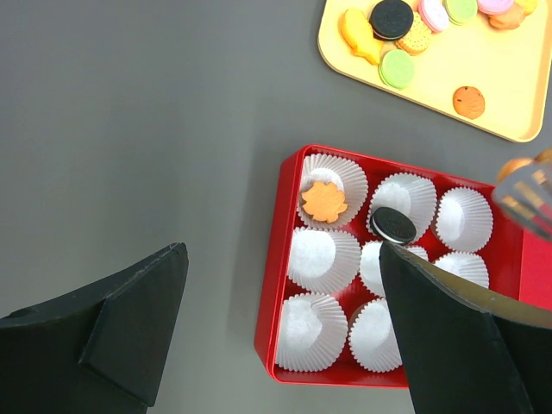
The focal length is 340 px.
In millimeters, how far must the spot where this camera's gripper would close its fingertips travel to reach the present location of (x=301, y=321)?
198

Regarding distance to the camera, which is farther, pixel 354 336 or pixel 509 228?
pixel 509 228

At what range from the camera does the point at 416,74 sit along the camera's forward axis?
386 millimetres

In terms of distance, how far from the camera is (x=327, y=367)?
31.3cm

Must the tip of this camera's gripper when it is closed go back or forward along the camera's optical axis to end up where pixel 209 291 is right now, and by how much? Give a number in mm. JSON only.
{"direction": "forward", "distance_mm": 165}

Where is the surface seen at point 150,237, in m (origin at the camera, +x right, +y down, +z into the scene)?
(-0.117, 0.027, 0.304)

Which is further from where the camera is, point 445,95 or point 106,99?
point 445,95

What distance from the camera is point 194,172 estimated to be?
31.7cm

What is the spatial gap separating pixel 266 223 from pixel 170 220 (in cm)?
9.1

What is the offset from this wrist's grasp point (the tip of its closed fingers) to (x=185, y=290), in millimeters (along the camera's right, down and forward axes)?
(-89, 57, 159)

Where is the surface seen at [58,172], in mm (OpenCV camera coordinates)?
(-192, -30, 288)

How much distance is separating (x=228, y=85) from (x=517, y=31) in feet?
1.258

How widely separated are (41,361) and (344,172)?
11.61 inches

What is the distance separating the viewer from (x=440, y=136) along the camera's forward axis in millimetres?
391

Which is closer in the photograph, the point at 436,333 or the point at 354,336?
the point at 436,333

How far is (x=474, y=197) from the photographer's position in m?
0.367

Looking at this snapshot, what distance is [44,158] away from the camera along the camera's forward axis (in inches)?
11.24

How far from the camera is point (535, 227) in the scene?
251 mm

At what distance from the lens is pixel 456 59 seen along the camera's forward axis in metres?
0.402

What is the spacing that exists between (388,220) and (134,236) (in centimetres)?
24.4

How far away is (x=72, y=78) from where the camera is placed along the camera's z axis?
0.294 metres

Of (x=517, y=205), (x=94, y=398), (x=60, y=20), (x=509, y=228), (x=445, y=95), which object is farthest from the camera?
(x=445, y=95)

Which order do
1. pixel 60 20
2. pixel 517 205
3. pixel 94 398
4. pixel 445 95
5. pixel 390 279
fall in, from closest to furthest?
1. pixel 94 398
2. pixel 390 279
3. pixel 517 205
4. pixel 60 20
5. pixel 445 95

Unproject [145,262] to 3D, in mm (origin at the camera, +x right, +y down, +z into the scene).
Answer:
(-47, 19, 118)

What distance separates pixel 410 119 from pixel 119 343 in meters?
0.374

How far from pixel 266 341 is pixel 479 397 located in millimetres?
233

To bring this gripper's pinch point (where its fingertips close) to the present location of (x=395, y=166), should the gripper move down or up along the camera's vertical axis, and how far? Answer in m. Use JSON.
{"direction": "up", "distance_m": 0.057}
